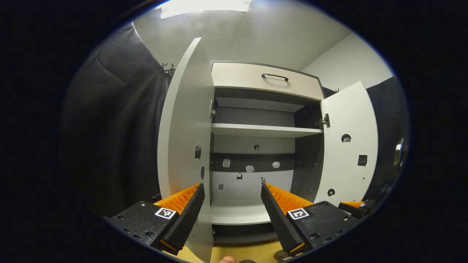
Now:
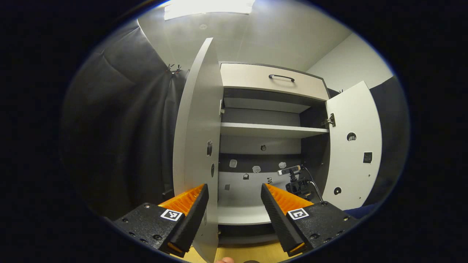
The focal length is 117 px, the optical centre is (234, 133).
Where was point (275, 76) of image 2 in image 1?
[268, 75]
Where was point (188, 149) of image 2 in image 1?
[173, 156]
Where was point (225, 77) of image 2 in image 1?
[216, 77]
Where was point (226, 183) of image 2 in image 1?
[219, 183]
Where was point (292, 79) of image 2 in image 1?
[286, 79]
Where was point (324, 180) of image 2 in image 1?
[318, 182]
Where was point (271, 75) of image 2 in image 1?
[264, 74]
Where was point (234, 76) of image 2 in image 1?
[226, 76]
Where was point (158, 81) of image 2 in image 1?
[151, 80]
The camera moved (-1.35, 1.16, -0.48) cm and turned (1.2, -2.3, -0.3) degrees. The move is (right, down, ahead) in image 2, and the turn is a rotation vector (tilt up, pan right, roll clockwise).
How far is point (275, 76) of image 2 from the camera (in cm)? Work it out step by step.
Match in image 1: (268, 75)
Lens distortion: too large to triangulate
Depth by eye ≈ 40.3 cm
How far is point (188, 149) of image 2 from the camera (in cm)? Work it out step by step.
Match in image 1: (173, 156)
Lens distortion: too large to triangulate
Depth by eye ≈ 12.6 cm
